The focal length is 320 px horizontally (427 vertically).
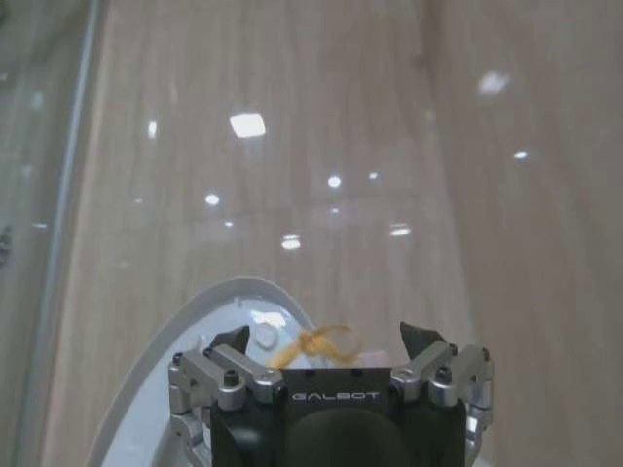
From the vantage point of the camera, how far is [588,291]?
0.346 m

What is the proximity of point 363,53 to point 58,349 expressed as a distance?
102.9 centimetres

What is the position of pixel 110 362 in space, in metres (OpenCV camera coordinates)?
(-0.498, 0.222, 0.748)

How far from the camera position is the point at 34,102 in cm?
101.1

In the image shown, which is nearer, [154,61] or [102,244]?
[102,244]

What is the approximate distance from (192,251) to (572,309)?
78.1cm

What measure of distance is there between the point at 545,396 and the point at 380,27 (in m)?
0.856

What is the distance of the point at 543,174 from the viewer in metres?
0.414

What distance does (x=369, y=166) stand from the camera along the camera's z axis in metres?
0.847

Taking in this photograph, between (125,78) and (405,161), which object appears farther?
(125,78)

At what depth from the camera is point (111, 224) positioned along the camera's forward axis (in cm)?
87.3

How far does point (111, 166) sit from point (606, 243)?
3.634 ft

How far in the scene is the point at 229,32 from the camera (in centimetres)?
101.1

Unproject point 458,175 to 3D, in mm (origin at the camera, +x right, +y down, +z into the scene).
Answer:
(328, -112, 717)

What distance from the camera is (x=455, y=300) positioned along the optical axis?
72.5 centimetres

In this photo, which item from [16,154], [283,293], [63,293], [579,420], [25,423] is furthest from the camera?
[16,154]

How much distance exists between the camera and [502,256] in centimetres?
53.2

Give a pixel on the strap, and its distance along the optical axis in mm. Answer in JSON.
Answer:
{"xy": [316, 342], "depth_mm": 457}
